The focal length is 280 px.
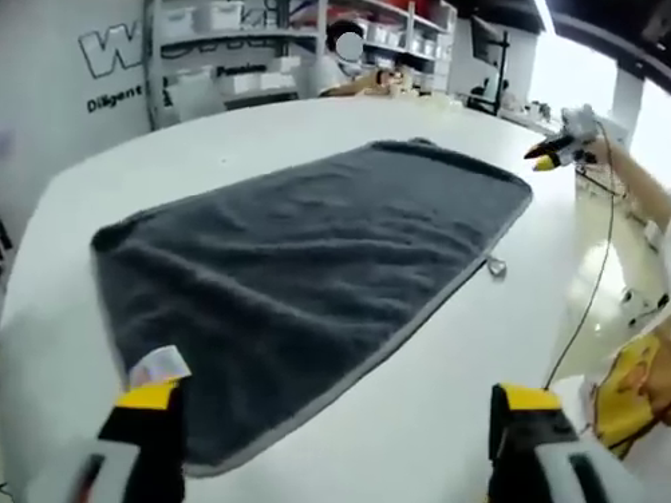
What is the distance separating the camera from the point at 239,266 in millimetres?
253

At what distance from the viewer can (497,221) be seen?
14.08 inches

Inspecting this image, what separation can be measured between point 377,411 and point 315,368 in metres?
0.051

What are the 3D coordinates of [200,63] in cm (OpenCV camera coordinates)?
(-127.5, -174.4, 196.1)

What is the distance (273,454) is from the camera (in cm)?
13.7

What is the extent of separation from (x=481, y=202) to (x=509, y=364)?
281mm

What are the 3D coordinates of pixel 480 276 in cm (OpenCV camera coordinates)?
(15.3, 2.6, 27.0)

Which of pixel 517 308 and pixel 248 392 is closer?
pixel 248 392

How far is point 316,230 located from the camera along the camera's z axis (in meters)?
0.303

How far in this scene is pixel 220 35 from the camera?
145.9cm

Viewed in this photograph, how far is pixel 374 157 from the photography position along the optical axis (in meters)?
0.514

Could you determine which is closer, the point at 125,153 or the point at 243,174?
the point at 243,174

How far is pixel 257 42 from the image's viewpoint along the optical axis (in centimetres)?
222.6

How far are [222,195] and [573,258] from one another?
0.515m

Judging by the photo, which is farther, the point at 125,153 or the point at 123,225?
the point at 125,153

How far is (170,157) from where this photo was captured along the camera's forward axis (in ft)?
1.805

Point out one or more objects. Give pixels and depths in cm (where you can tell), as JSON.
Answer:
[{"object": "white table", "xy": [330, 500], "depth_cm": 11.4}, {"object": "white label", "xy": [158, 364], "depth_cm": 16.3}, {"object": "dark grey towel", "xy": [316, 253], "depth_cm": 27.1}, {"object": "black cable", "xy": [595, 289]}]

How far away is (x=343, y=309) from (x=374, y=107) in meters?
1.076
